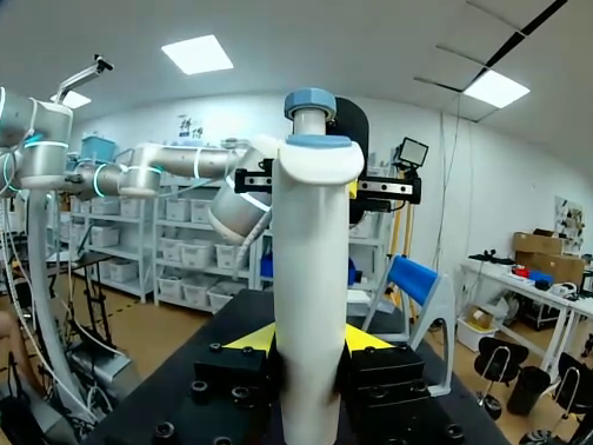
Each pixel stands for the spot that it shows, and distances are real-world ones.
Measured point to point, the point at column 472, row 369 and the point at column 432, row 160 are 230 cm apart.
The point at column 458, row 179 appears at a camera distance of 256 cm.
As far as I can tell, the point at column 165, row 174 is 238 cm from the camera.
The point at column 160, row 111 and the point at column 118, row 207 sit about 146 cm from each other.
